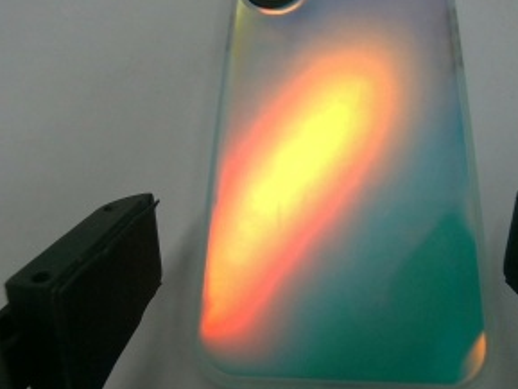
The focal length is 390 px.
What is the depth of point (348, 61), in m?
0.13
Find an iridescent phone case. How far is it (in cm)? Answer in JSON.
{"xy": [341, 307], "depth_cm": 10.4}
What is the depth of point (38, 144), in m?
0.12
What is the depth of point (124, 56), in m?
0.13
